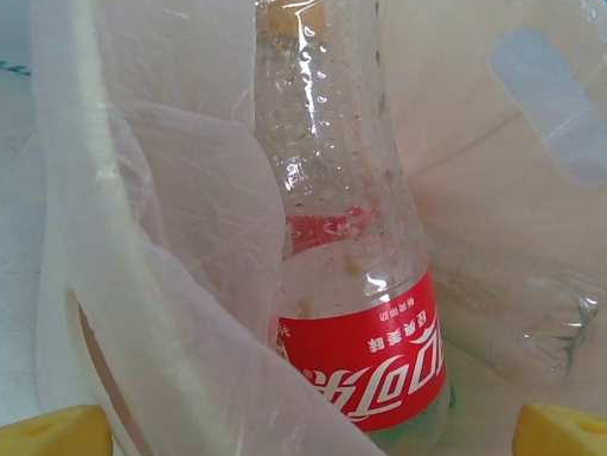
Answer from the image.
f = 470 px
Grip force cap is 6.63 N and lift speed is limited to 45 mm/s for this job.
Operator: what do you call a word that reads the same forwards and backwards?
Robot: It's called a palindrome.
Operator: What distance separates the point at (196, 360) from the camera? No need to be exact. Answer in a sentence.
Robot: The camera's distance to the point at (196, 360) comes out to 7 cm.
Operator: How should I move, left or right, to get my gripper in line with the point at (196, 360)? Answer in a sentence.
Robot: Aligning the TCP with the point at (196, 360) requires a shift to the left.
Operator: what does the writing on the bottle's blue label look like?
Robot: The label is actually red, with white Chinese characters on it.
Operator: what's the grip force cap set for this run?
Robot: The grip force cap is 6.63 N.
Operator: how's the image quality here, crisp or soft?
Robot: A bit soft and grainy
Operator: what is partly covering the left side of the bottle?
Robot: A fold of thin, translucent white plastic is in front of the bottle's left side.
